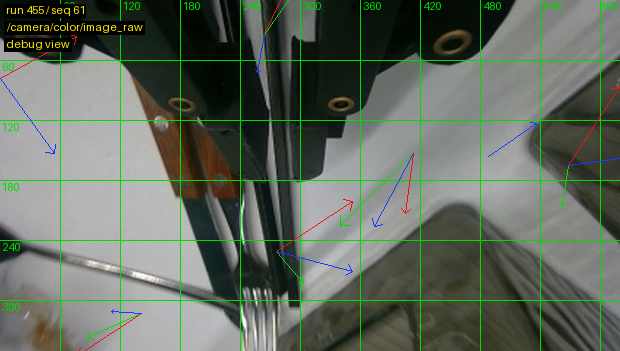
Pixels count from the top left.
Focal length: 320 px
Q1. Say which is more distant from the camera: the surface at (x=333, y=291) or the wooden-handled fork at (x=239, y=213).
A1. The surface at (x=333, y=291)

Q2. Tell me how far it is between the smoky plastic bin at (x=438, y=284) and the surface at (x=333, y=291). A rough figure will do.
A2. 71mm

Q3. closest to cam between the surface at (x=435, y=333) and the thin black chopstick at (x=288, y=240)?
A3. The surface at (x=435, y=333)

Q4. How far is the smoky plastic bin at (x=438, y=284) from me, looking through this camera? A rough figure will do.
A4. 114mm

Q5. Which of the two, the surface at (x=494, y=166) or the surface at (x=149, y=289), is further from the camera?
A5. The surface at (x=149, y=289)

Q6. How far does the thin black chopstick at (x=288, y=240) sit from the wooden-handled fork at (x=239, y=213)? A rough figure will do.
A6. 27mm

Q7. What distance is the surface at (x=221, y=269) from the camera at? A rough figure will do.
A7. 168mm

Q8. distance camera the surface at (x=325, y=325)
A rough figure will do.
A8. 162mm

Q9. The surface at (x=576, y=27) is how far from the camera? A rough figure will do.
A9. 100mm

